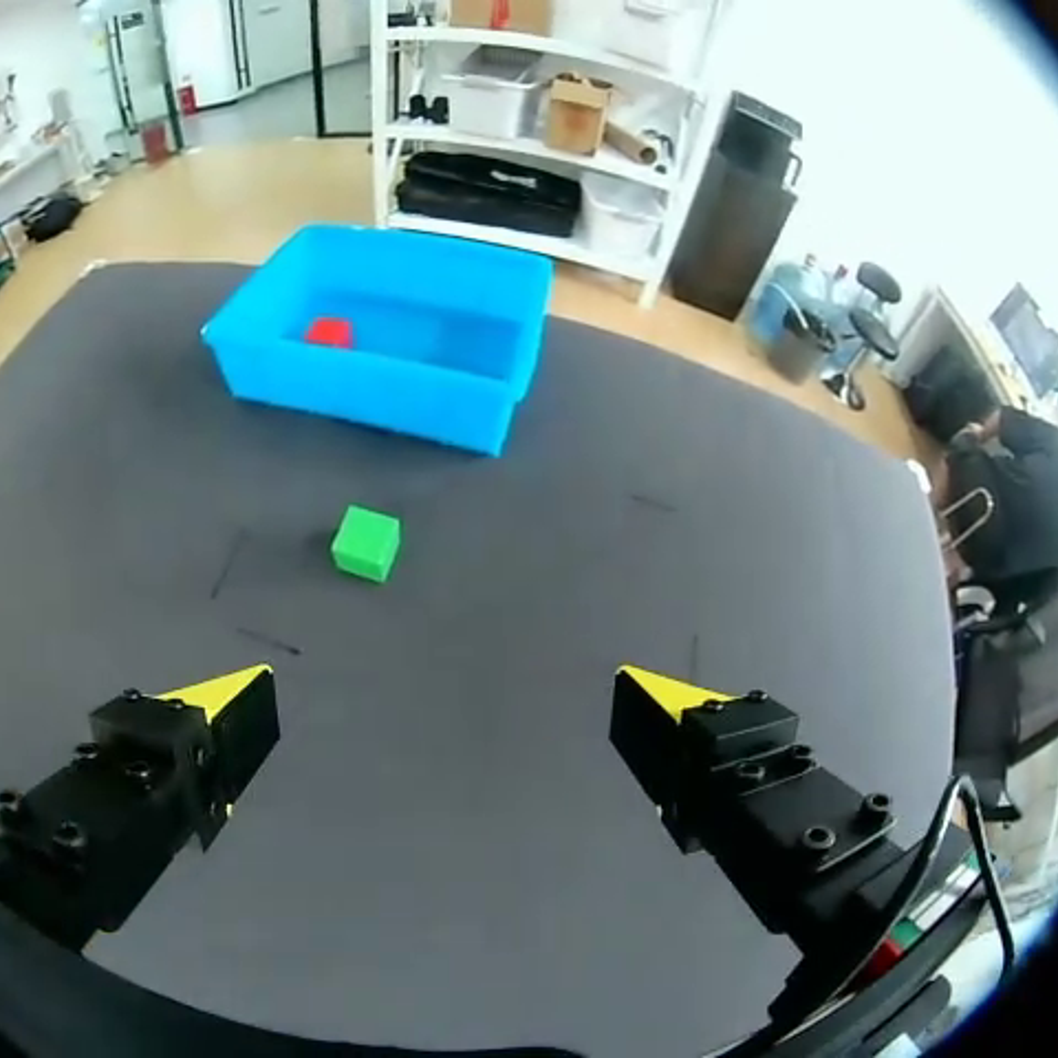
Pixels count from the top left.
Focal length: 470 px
Width of the green cube at column 369, row 538 please. Reply in plain English. -> 0.034m
Which is closer: the green cube at column 369, row 538, the blue plastic box at column 444, row 309? Reply in plain English. -> Should be the green cube.
